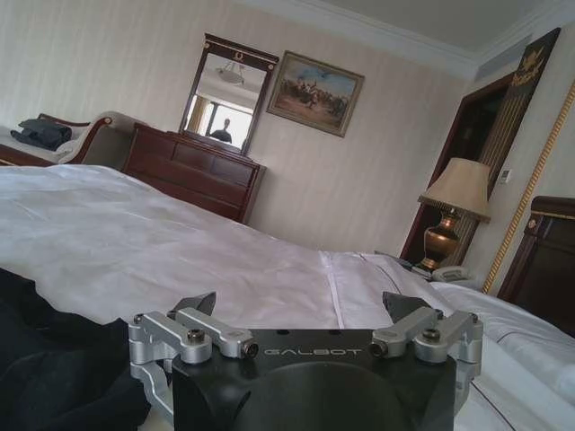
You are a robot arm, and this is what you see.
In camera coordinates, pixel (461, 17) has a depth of 2778 mm.
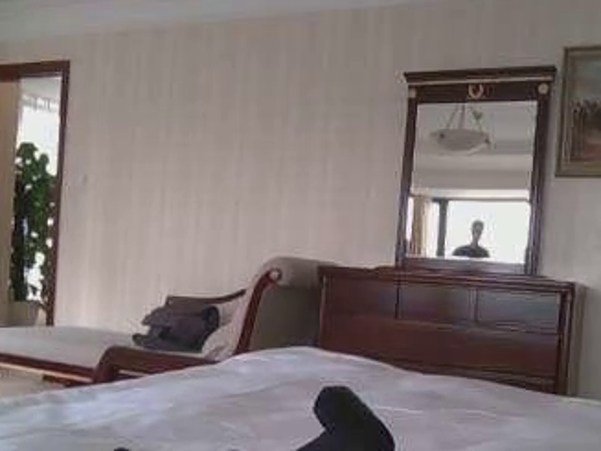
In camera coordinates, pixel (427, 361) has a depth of 3100 mm.
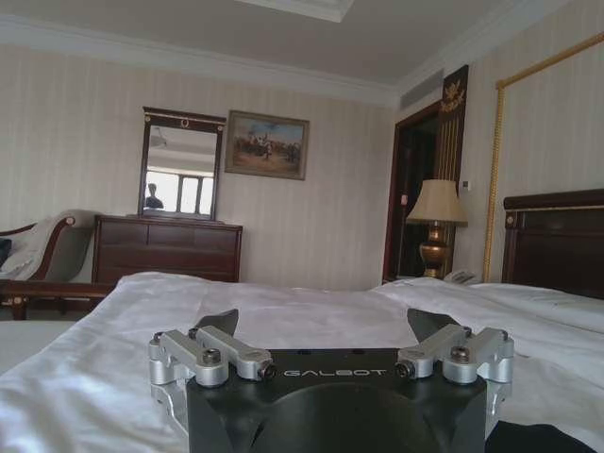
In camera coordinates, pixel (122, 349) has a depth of 737 mm.
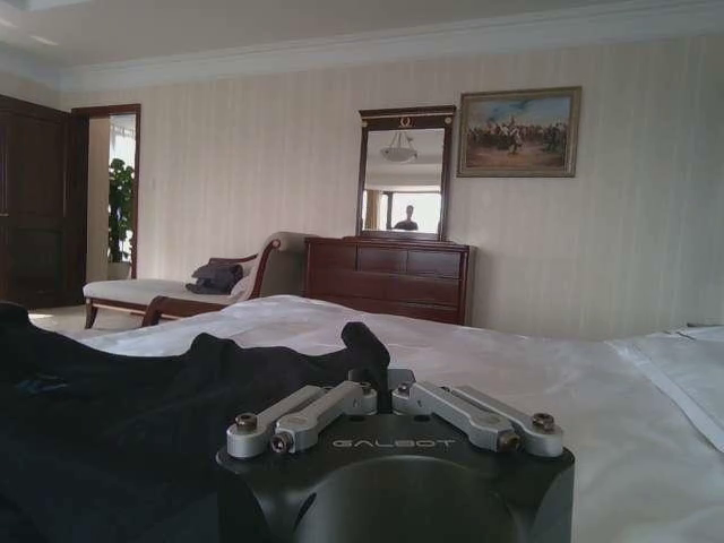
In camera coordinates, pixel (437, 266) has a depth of 2888 mm.
